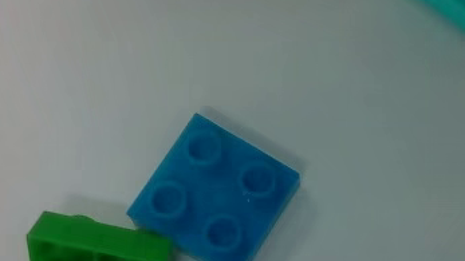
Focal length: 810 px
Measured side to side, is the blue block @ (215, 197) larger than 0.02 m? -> yes
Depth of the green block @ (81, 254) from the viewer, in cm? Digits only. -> 19.1
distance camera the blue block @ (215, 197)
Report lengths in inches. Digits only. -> 7.7
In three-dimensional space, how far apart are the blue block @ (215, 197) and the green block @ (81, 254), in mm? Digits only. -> 34
